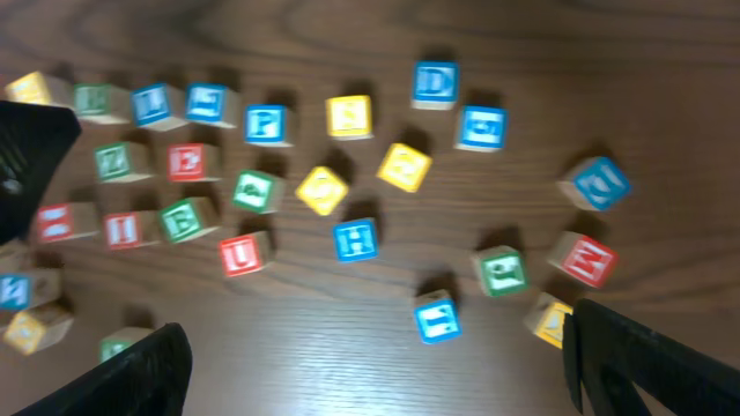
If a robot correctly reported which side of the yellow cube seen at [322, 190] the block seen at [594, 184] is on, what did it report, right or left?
Right
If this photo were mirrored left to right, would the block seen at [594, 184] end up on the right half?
No
